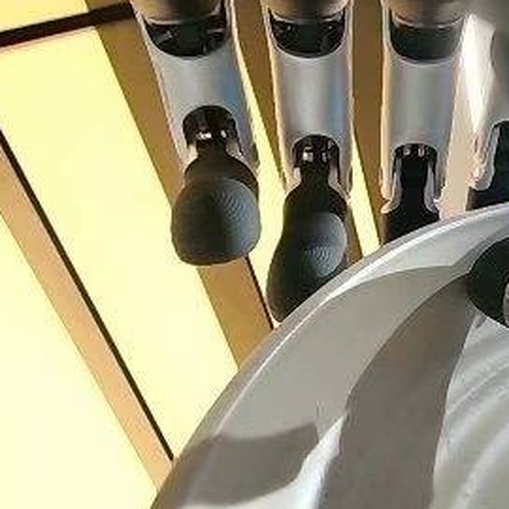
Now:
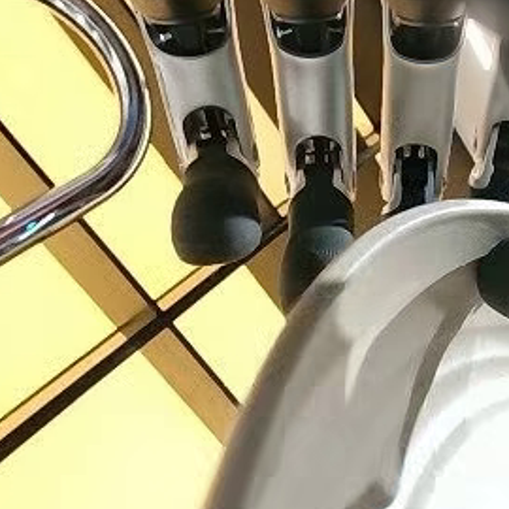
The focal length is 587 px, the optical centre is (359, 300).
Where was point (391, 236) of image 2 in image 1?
moved
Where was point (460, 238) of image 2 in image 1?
moved
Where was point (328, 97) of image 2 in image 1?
moved
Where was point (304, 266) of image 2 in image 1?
on the gripper
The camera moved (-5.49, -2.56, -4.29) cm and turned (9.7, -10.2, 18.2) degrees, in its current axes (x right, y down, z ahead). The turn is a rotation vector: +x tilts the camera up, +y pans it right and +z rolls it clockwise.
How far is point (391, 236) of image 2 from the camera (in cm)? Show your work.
Match in image 1: it moved, so can't triangulate
Estimated depth ≈ 8.4 cm
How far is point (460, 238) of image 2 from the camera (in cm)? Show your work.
Match in image 1: it moved, so can't triangulate
Estimated depth ≈ 9.6 cm
